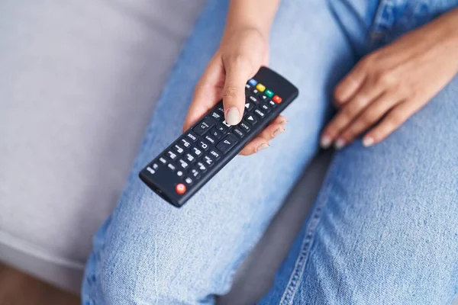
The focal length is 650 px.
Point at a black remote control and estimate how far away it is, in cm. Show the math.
Location: (216, 140)
Edge pixels: (155, 191), (286, 81)
Apparent size = √((286 − 155)² + (191 − 81)²) = 171 px
True size ≈ 16.8 cm
Distance = focal length × true size ÷ apparent size = 650 × 16.8 ÷ 171 = 63.9 cm
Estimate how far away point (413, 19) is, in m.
0.729
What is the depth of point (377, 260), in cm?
62.4
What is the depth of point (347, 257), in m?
0.632
